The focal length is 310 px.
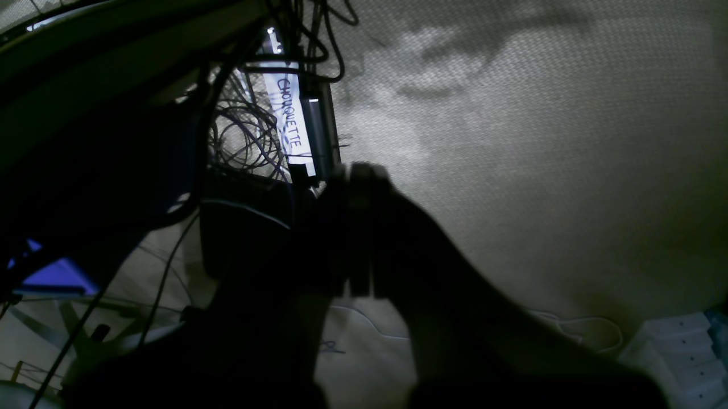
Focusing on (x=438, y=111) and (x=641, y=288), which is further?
(x=641, y=288)

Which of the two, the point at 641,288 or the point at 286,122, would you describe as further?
the point at 641,288

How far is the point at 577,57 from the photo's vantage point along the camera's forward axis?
566 mm

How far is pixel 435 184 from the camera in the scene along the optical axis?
738 millimetres

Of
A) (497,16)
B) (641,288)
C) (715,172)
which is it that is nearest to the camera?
(497,16)

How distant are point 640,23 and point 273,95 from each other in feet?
2.158

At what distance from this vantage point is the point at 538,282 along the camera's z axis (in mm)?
923

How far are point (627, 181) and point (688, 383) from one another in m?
0.705

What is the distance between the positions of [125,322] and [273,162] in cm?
101.3

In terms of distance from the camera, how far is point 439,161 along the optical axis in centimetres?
70.1

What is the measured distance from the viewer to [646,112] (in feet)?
2.031

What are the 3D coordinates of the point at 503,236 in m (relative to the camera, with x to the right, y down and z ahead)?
(0.365, 0.084, 0.822)

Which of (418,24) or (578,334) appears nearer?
(418,24)

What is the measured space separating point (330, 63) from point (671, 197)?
0.854 meters

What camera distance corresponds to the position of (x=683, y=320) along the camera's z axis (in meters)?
0.928

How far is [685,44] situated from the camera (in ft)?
1.781

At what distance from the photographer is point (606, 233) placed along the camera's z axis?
80.6 cm

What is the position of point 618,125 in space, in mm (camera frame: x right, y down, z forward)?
(523, -164, 637)

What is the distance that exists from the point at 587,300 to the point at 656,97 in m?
0.637

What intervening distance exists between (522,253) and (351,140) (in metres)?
0.566

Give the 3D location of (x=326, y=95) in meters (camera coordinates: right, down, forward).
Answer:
(-0.075, -0.217, 0.616)

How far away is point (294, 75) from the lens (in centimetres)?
56.2

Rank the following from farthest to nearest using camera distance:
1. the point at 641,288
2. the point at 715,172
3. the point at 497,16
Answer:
the point at 641,288 > the point at 715,172 > the point at 497,16
